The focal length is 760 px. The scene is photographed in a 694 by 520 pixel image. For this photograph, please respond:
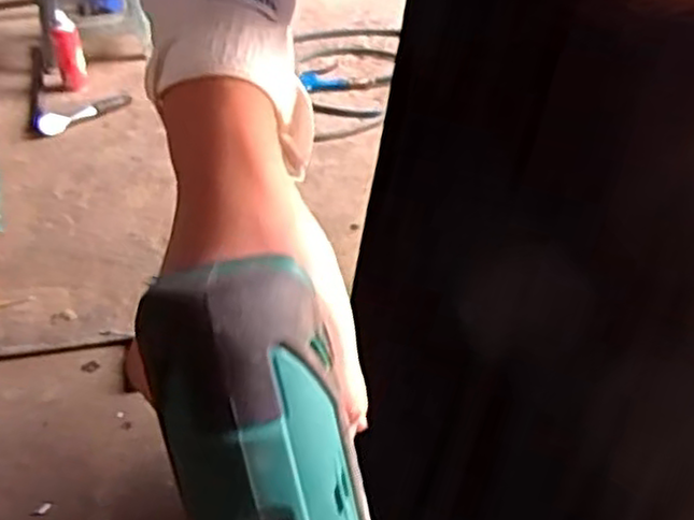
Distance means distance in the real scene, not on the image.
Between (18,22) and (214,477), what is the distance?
237.5cm

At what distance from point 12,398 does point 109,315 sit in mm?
220

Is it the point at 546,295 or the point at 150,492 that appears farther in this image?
the point at 150,492

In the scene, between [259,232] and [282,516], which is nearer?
[282,516]

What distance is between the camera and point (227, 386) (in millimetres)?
194

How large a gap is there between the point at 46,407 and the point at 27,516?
19.7cm

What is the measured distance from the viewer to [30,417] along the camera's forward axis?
1.08 m

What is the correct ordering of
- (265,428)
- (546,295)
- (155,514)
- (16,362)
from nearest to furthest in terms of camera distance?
(265,428) → (546,295) → (155,514) → (16,362)

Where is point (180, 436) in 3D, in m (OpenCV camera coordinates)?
(-0.046, 0.048, 0.203)

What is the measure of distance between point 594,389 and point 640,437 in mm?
49

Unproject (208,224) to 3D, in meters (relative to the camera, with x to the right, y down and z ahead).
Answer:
(-0.049, -0.012, 0.267)

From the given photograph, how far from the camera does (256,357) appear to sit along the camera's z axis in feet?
0.64

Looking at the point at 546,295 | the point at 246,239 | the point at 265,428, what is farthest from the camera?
the point at 546,295

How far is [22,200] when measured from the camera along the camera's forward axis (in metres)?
1.50

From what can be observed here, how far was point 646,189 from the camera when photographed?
0.53 meters

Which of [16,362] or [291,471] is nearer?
[291,471]

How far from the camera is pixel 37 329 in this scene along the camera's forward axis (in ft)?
4.04

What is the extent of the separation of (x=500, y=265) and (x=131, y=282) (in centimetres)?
92.4

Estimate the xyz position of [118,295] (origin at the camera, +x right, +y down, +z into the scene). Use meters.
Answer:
(-0.404, 0.064, 1.322)

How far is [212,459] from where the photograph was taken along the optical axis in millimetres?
199

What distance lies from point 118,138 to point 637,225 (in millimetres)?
1455

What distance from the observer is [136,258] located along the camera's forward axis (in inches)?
57.01

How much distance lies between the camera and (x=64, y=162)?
166.5 cm
